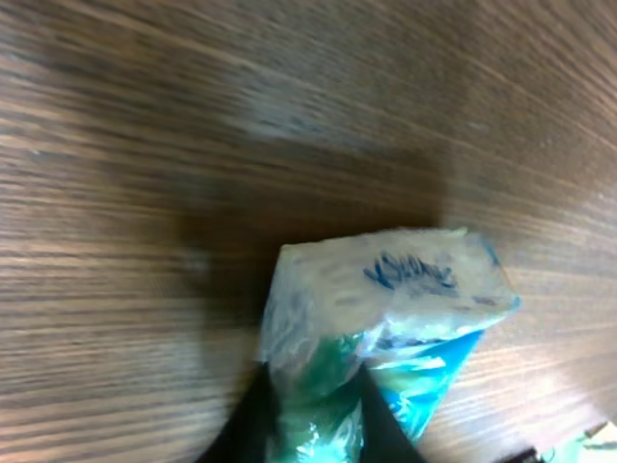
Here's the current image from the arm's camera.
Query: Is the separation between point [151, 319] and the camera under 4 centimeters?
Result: Nope
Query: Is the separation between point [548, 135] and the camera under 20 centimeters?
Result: Yep
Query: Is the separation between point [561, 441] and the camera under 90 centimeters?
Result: Yep
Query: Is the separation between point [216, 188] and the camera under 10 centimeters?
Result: Yep
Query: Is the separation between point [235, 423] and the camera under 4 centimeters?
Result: Nope
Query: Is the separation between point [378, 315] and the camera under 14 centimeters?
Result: Yep
